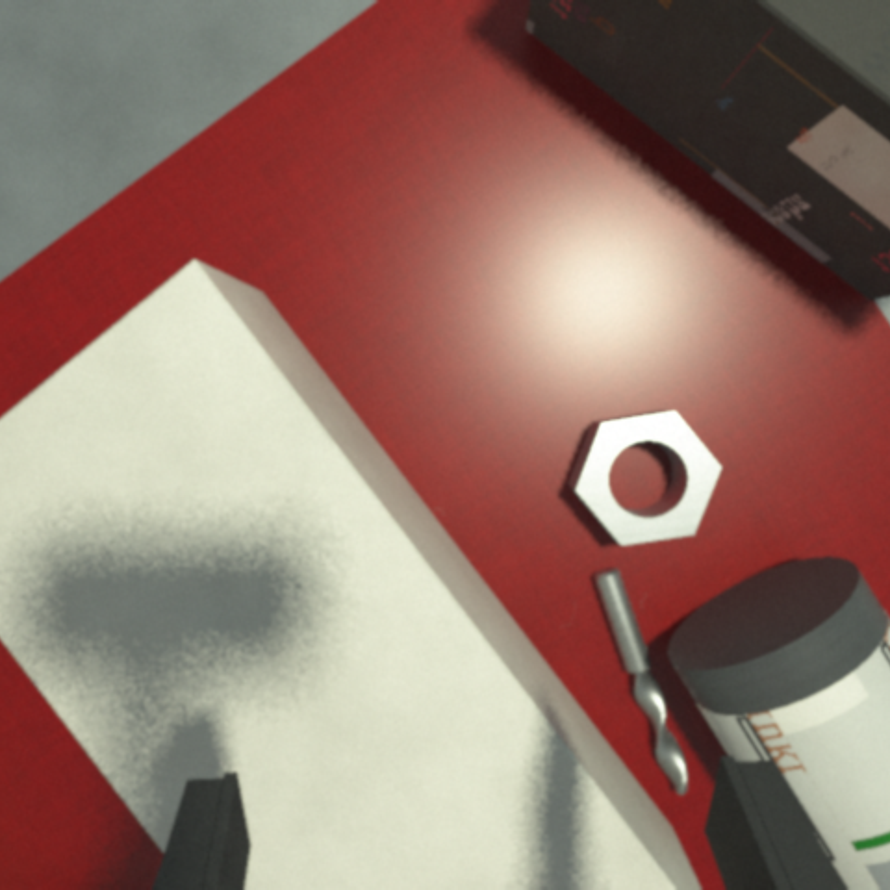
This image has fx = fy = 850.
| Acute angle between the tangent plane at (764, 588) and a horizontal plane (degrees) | 90 |
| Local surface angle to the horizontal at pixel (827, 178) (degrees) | 90 |
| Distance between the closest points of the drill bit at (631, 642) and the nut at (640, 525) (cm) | 1 |
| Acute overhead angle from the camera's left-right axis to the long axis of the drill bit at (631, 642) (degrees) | 71 |
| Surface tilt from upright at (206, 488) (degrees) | 90 |
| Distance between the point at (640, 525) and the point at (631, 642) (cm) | 4 |
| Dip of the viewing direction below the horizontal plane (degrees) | 86 |
